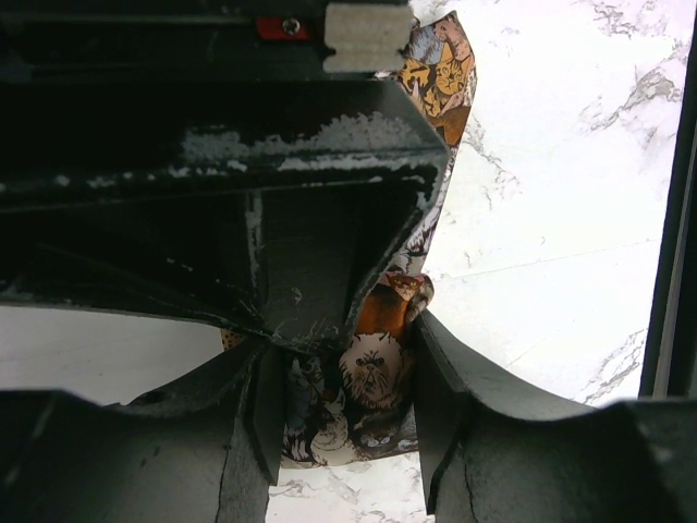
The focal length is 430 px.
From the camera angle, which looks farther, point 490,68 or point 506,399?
point 490,68

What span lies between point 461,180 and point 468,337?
7.0cm

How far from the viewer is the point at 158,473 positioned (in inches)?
2.14

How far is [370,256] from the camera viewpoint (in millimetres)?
73

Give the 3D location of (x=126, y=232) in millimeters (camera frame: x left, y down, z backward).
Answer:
(36, -5, -67)

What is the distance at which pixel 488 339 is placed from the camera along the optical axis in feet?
0.643

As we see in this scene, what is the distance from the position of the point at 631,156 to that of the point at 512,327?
0.096 meters

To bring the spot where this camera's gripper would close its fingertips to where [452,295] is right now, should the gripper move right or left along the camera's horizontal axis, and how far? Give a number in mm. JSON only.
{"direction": "right", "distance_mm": 43}

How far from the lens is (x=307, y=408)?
0.405 ft

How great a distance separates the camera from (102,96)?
1.99 inches

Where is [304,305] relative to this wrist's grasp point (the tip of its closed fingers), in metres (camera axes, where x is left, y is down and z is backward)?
(0.009, -0.010, 0.062)

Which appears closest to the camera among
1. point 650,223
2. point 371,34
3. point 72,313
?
point 371,34

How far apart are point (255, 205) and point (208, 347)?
0.356 ft

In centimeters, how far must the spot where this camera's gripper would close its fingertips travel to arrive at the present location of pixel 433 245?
4.9

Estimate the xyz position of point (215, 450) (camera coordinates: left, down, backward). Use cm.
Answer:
(2.2, 2.9, -6.7)

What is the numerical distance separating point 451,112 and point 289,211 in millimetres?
105

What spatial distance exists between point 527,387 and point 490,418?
0.025 meters

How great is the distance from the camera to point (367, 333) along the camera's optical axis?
0.394ft

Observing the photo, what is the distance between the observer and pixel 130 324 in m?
0.144

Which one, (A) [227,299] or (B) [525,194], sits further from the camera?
(B) [525,194]

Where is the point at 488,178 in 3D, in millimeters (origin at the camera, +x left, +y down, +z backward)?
(-54, -35, -174)

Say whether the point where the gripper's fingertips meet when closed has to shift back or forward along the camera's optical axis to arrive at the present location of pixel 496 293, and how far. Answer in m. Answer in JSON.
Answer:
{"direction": "forward", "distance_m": 0.041}

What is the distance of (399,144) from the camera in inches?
2.02

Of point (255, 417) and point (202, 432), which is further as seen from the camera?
point (255, 417)

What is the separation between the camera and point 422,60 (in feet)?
0.457

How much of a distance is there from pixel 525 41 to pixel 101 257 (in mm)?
166

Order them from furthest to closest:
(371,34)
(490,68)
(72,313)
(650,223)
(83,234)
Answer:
(650,223), (490,68), (72,313), (83,234), (371,34)
